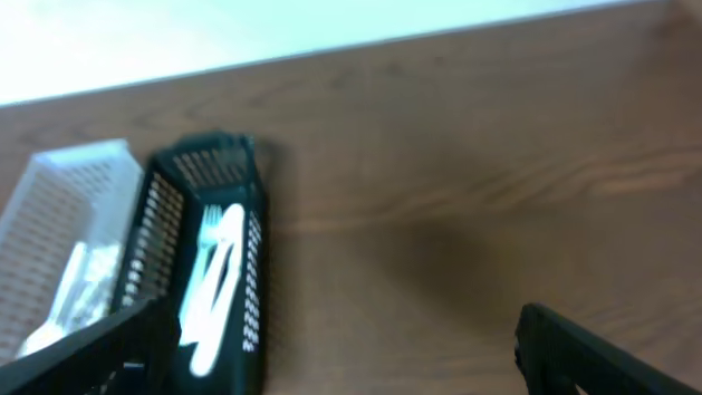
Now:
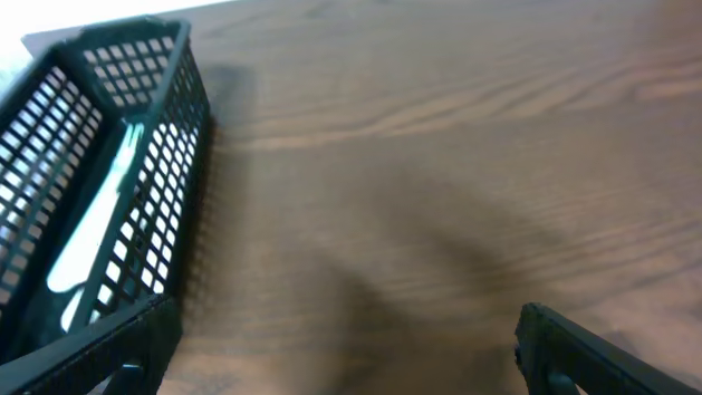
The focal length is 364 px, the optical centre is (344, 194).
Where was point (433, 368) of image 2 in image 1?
out of view
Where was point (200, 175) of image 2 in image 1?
[266, 253]
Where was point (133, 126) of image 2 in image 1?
[208, 206]
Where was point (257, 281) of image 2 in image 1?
[313, 341]
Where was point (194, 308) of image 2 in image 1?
[274, 359]
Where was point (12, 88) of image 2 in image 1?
[136, 198]
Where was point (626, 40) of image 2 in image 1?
[591, 133]
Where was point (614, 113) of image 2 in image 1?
[569, 208]
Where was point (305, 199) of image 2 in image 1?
[341, 276]
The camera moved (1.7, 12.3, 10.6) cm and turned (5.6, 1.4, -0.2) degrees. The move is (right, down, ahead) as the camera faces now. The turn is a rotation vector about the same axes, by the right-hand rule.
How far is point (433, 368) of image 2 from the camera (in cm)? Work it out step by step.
In image 1: out of view, so can't triangulate
Depth ≈ 19.3 cm
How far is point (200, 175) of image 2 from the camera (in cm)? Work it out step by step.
In image 1: (266, 253)
Lens distortion: small
Corrected for the turn = (266, 253) rotated by (-5.6, -1.4, 0.2) degrees = (255, 290)
Parallax in y = 290 − 175 = 115 px
Pixels from centre = 290 − 194 = 96 px
Depth = (focal length × move down − pixels from centre × move ahead) ÷ parallax = (364 × 12.3 − 96 × 10.6) ÷ 115 = (4477.2 − 1017.6) ÷ 115 = 3459.6 ÷ 115 = 30.1 cm
